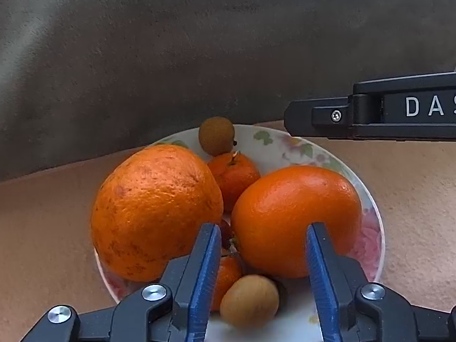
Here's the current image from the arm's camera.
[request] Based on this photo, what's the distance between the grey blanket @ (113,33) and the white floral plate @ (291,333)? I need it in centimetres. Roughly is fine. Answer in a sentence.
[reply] The distance of the grey blanket @ (113,33) from the white floral plate @ (291,333) is about 20 cm.
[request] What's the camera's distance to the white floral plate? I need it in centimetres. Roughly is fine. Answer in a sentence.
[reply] Measured from the camera, the white floral plate is 14 cm away.
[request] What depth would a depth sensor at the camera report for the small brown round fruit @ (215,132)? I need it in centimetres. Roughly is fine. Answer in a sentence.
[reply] The camera is separated from the small brown round fruit @ (215,132) by 22 cm.
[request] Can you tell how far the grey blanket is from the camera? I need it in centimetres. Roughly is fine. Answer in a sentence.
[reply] The z-distance from the camera to the grey blanket is 17 cm.
